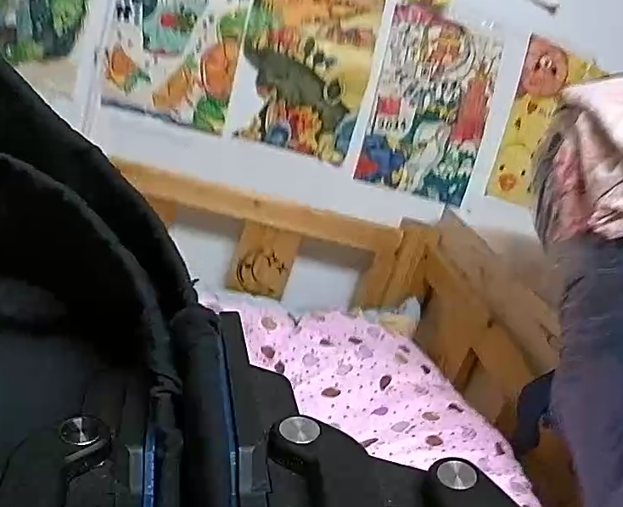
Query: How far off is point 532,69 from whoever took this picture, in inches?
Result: Roughly 39.6 inches from the viewpoint.
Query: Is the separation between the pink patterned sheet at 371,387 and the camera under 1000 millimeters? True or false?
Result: True.
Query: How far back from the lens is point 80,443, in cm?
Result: Maybe 7.5 centimeters.
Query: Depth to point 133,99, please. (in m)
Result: Estimated at 0.945 meters.
